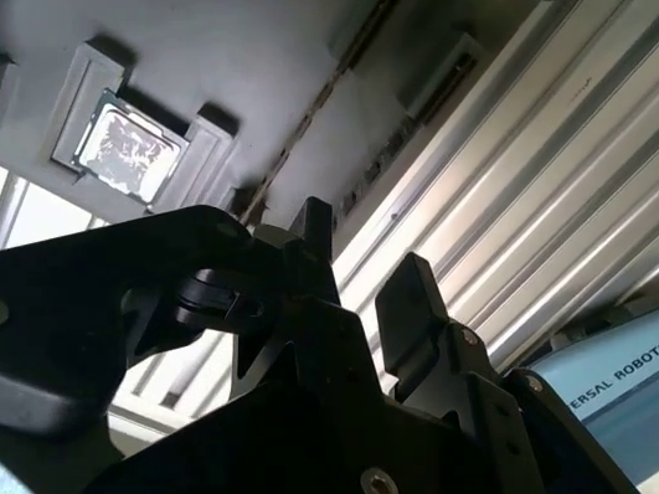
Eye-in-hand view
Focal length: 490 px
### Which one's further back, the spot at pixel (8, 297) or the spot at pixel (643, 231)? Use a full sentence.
Between the spot at pixel (8, 297) and the spot at pixel (643, 231), the object deeper in the scene is the spot at pixel (643, 231).

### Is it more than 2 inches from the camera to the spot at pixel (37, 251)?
Yes.

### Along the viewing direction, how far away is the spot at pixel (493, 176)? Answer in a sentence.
The camera's distance to the spot at pixel (493, 176) comes out to 9.1 inches.

